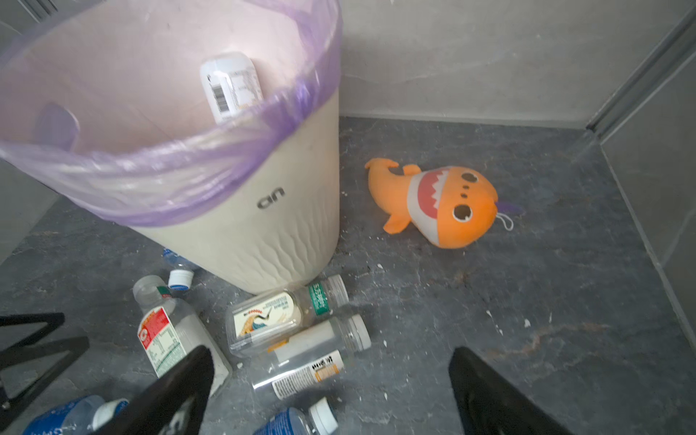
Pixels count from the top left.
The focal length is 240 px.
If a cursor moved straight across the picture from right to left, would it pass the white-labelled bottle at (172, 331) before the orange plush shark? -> No.
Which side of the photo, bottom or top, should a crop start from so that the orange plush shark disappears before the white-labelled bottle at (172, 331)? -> Top.
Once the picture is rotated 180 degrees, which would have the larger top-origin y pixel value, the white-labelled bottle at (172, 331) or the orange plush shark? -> The orange plush shark.
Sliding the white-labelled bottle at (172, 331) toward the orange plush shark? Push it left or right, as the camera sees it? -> Right.
